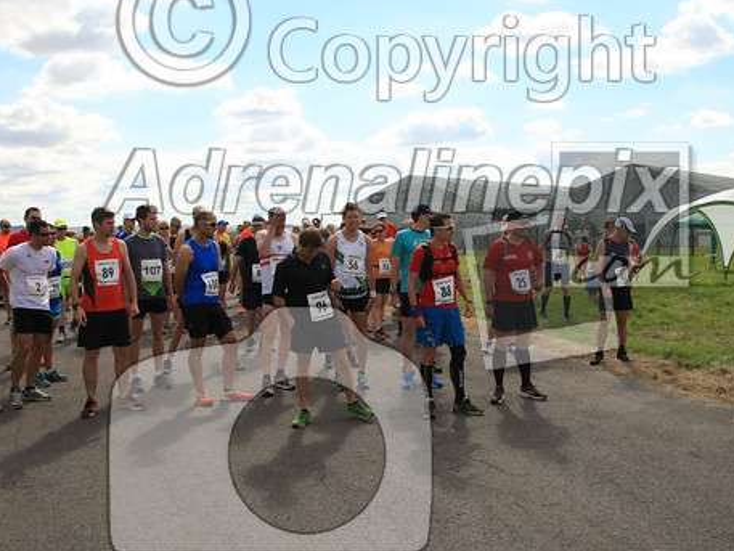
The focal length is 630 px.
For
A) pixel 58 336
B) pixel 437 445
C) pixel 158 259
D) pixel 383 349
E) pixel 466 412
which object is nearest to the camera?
pixel 437 445

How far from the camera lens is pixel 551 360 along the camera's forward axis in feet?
30.7

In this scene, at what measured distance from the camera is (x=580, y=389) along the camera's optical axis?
296 inches

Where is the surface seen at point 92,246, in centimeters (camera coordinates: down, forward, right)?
(-30, 664, -280)

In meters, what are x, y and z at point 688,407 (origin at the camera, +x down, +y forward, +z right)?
(1.42, 6.67, 3.46)

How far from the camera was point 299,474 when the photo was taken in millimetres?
4867

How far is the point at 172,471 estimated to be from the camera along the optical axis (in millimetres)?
4996

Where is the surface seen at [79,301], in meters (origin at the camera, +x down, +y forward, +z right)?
(0.25, 6.54, -2.88)

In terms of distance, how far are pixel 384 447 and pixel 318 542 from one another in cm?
173

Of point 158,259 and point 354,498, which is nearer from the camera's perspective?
point 354,498

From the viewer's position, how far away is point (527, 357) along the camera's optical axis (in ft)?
23.5

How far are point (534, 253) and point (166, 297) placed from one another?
14.9 feet

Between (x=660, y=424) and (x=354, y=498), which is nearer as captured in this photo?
(x=354, y=498)

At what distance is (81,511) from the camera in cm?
437

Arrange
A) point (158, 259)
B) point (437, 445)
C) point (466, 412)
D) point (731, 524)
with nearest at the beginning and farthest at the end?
point (731, 524) → point (437, 445) → point (466, 412) → point (158, 259)

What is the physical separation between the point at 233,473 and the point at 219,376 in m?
3.59

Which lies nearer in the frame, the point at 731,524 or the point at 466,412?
the point at 731,524

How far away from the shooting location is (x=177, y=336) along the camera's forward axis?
25.5 feet

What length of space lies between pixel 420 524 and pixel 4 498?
296 centimetres

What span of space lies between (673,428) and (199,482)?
4310 mm

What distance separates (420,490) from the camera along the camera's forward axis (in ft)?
14.9

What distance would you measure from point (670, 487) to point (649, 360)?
510cm

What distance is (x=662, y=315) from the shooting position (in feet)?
45.4
